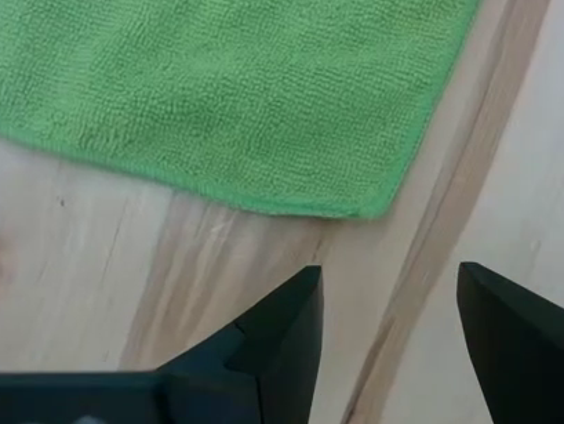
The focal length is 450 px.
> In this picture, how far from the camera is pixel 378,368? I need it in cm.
15.3 cm.
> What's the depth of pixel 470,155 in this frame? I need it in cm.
15.2 cm.
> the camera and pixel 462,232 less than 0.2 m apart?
Yes.
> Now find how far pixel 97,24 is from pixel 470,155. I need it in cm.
13.9 cm.
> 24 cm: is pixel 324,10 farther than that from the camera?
No.
